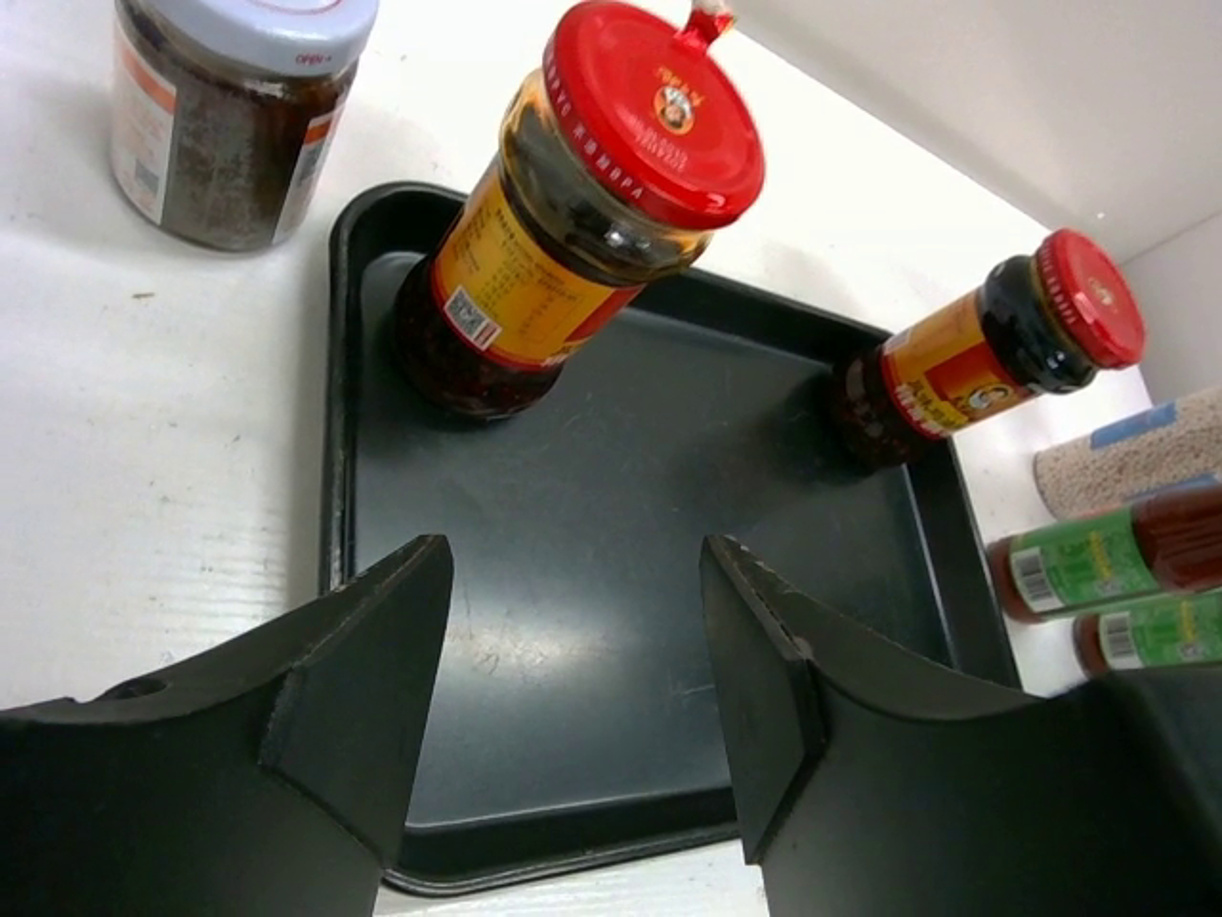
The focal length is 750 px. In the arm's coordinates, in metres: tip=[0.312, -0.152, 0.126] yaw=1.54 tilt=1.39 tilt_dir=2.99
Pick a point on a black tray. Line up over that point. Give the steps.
Black tray: at (575, 755)
Spot straight below the gripper: (386, 661)
Offset right in the picture ~ 0.071 m
Offset up in the picture ~ -0.025 m
Picture right, in the arm's axes = (cos(yaw), sin(yaw)) = (cos(1.54), sin(1.54)) = (0.031, 1.000)
Picture up, in the arm's axes = (-sin(yaw), cos(yaw)) = (-1.000, 0.031)
Move = offset right * picture right + offset up * picture up = 0.071 * (0.031, 1.000) + (-0.025) * (-1.000, 0.031) = (0.027, 0.070) m
Target = tip + move = (0.312, -0.152) + (0.027, 0.070) = (0.339, -0.082) m
Length of the move = sqrt(0.027**2 + 0.070**2) = 0.075 m
Lined up already (within 0.02 m)? 0.075 >= 0.02, so no
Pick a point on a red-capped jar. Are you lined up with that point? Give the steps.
Red-capped jar: at (631, 153)
Spot straight below the gripper: (386, 661)
Offset right in the picture ~ 0.000 m
Offset up in the picture ~ 0.089 m
Picture right, in the arm's axes = (cos(yaw), sin(yaw)) = (cos(1.54), sin(1.54)) = (0.031, 1.000)
Picture up, in the arm's axes = (-sin(yaw), cos(yaw)) = (-1.000, 0.031)
Move = offset right * picture right + offset up * picture up = 0.000 * (0.031, 1.000) + 0.089 * (-1.000, 0.031) = (-0.089, 0.003) m
Target = tip + move = (0.312, -0.152) + (-0.089, 0.003) = (0.223, -0.149) m
Length of the move = sqrt((-0.089)**2 + 0.003**2) = 0.089 m
Lined up (within 0.02 m)? 0.089 >= 0.02, so no
